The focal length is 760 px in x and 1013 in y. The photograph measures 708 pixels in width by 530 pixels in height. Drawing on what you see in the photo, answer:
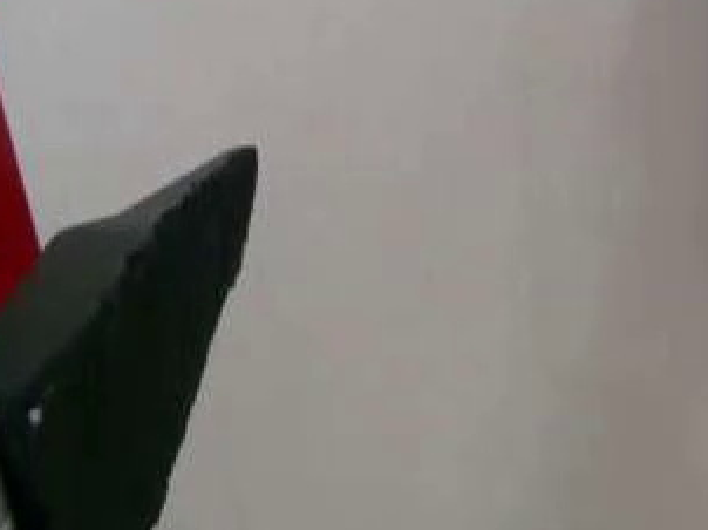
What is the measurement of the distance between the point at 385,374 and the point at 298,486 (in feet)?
0.33

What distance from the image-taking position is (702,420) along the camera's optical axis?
0.52m

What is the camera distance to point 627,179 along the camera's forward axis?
0.48 m

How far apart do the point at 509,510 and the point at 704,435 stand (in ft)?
0.49

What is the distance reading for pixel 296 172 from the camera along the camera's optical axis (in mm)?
527

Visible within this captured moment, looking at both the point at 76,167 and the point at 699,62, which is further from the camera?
the point at 76,167

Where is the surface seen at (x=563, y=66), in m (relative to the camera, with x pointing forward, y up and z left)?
(0.468, 0.095, -0.134)

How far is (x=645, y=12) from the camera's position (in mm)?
447

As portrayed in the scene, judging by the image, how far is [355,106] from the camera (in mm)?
505

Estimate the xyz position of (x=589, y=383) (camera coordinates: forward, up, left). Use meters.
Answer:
(0.528, -0.063, -0.168)

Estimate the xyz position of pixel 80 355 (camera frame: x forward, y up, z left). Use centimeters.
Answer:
(8.7, -0.7, 2.8)

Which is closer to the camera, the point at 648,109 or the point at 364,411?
the point at 648,109

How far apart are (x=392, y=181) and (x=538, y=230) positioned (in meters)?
0.10

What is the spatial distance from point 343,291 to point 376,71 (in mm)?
121

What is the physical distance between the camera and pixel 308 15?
494 millimetres

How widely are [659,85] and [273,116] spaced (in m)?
0.25

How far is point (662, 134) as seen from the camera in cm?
46.7

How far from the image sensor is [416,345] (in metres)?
0.55

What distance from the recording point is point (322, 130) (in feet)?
1.69
